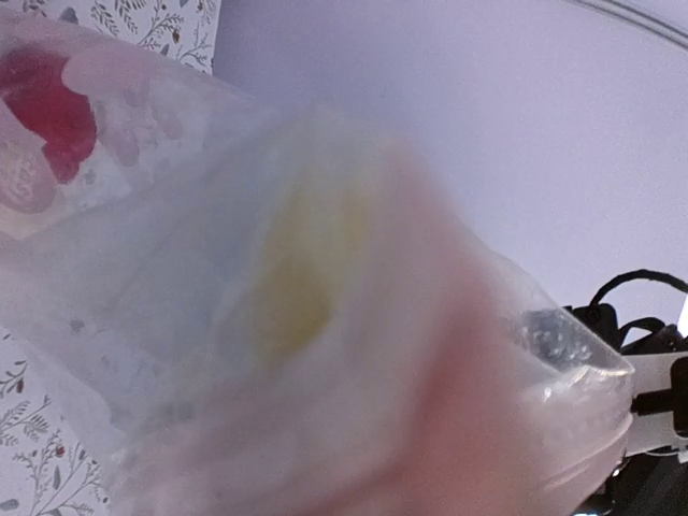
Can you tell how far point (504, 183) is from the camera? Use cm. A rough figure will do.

approximately 51 centimetres

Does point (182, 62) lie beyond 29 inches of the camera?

no

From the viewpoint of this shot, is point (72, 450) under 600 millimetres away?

yes

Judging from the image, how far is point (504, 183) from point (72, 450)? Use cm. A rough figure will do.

approximately 63 centimetres

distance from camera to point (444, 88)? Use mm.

approximately 484 millimetres

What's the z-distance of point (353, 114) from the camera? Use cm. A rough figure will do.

approximately 50 centimetres

